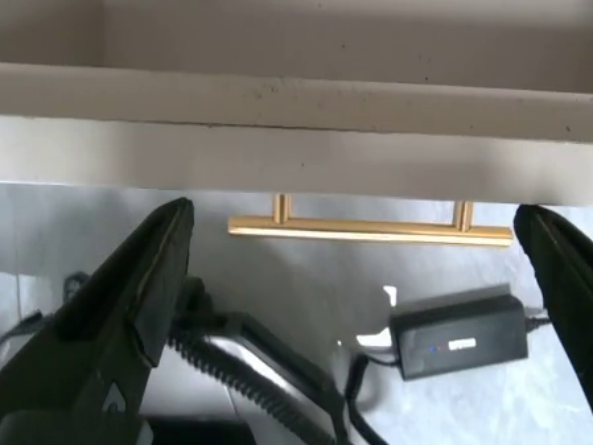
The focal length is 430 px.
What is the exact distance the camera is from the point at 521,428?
736 millimetres

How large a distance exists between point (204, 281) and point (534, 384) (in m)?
0.586

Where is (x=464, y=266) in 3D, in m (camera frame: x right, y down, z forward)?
(0.267, 0.070, 0.672)

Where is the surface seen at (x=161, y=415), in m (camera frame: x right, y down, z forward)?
(-0.144, 0.207, 0.471)

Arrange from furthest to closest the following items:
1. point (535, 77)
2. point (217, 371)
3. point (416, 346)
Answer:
point (416, 346) > point (217, 371) > point (535, 77)

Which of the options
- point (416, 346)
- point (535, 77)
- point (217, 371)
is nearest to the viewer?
point (535, 77)

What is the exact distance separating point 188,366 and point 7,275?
44.2cm

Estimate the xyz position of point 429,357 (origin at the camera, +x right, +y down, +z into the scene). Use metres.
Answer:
(0.213, 0.215, 0.676)

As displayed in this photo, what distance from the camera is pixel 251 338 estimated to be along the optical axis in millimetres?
468

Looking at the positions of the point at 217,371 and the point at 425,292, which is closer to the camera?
the point at 217,371

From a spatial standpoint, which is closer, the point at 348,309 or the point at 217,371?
the point at 217,371

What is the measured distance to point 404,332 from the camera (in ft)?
2.225

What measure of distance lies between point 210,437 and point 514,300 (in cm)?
49.1

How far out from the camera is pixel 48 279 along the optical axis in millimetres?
712

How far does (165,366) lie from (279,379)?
118 mm

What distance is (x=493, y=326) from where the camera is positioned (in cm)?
66.1

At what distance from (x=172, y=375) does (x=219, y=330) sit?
66 mm

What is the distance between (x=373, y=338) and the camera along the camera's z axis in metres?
0.710

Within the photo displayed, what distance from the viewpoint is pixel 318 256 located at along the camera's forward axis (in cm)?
67.7

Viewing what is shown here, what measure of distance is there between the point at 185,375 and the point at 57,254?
0.370 metres

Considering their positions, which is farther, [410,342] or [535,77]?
[410,342]

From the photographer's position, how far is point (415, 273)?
0.678 metres

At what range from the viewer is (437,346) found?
672 mm
